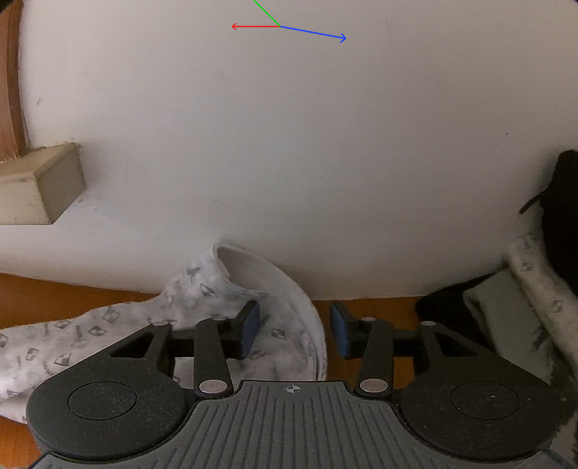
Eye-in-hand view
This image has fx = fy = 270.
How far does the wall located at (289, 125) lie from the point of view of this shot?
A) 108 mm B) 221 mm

A) 108 mm

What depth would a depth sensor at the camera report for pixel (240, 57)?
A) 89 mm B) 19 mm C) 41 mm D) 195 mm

A) 89 mm

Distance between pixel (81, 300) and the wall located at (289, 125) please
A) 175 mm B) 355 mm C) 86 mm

A) 175 mm

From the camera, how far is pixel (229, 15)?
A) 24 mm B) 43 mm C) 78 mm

C) 78 mm

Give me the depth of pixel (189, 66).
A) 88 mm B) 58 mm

A) 88 mm

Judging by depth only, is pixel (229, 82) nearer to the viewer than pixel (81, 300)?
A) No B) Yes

B) Yes

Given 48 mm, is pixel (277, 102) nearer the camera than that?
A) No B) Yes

A) No

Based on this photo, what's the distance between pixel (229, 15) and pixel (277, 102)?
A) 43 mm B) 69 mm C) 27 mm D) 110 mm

A) 43 mm

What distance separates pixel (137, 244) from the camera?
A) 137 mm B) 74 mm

A) 137 mm

